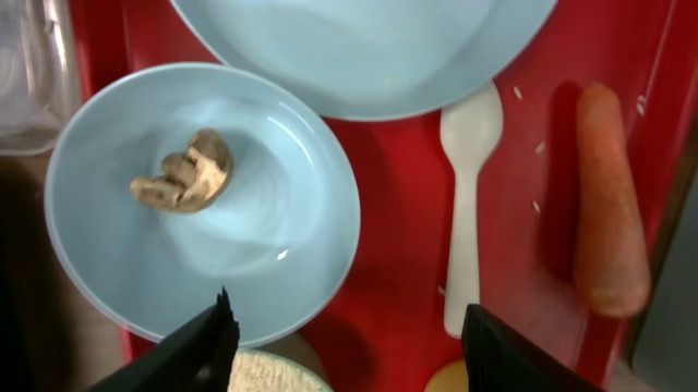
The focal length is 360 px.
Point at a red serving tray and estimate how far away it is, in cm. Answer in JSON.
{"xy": [622, 43], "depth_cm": 18.6}
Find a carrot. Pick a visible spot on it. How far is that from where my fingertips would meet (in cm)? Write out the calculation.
Where the fingertips would meet: at (345, 322), depth ≈ 9.5 cm
Carrot: at (612, 266), depth ≈ 19.1 cm
Forward = object depth − fingertip depth = 19.1 − 9.5 = 9.6 cm
Right of the fingertips ≈ 14.4 cm
Down from the fingertips ≈ 0.4 cm
Total distance = √(forward² + right² + down²) = √(9.6² + 14.4² + 0.4²) = 17.3 cm
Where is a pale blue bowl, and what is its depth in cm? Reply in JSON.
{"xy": [265, 245], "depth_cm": 19.0}
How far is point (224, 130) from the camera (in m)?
0.167
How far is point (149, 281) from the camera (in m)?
0.159
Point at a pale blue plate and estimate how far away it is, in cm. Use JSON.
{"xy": [376, 59], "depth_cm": 17.0}
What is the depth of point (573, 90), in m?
0.190
